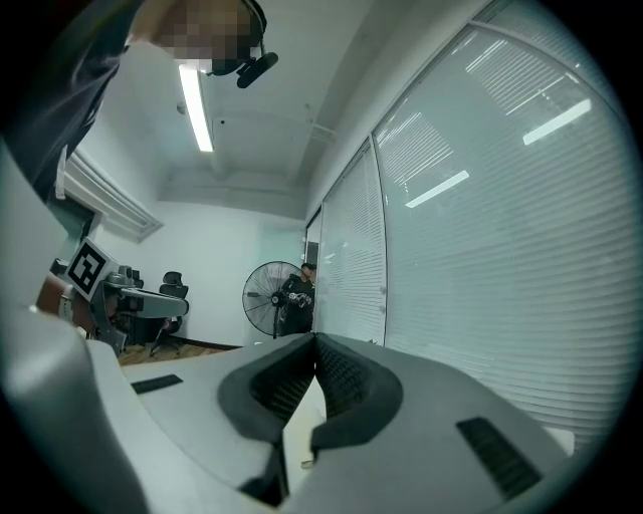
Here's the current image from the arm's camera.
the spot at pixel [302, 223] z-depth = 2.90m
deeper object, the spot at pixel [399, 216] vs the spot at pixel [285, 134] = the spot at pixel [285, 134]
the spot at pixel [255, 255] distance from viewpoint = 2.56m
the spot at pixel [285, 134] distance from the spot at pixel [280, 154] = 0.45m
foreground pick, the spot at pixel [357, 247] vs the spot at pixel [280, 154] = the spot at pixel [357, 247]
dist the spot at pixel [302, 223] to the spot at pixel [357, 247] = 2.00m
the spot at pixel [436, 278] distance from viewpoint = 0.49m
